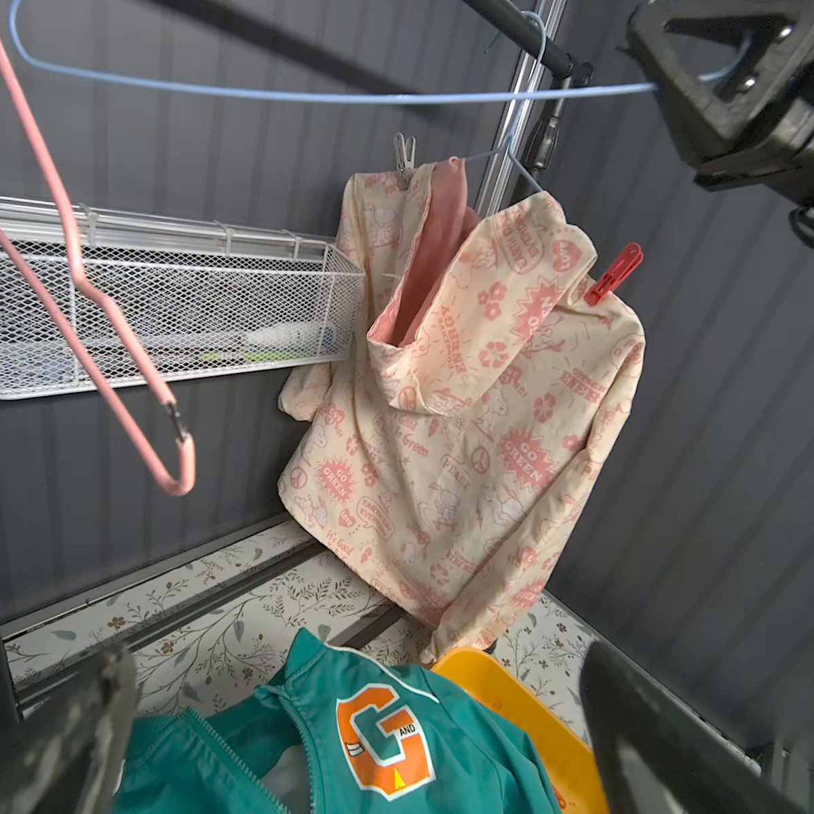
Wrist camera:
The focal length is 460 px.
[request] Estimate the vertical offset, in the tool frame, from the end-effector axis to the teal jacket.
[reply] down 29.9 cm
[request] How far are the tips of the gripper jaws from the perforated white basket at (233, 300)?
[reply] 41.3 cm
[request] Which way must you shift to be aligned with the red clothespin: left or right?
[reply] right
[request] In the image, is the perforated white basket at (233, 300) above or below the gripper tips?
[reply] above
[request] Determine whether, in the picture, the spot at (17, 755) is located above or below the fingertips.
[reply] below
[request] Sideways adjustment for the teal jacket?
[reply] right 4.1 cm
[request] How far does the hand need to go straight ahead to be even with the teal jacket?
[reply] 14.5 cm
